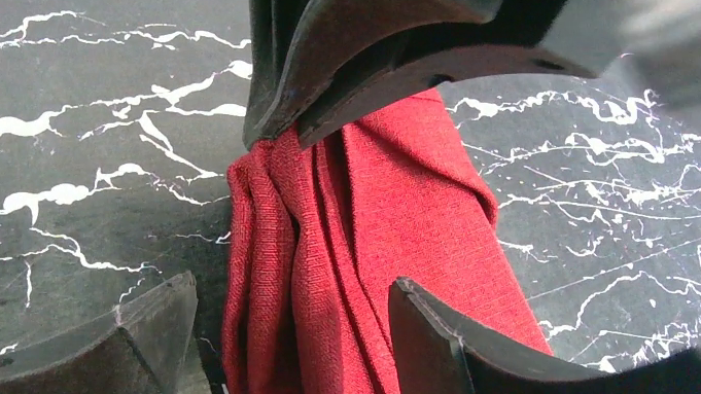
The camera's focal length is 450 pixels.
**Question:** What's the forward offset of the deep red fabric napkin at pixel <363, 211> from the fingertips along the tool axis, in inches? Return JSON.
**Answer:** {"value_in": 2.2}

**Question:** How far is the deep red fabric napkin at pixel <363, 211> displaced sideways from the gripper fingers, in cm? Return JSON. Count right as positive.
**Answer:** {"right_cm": 3.2}

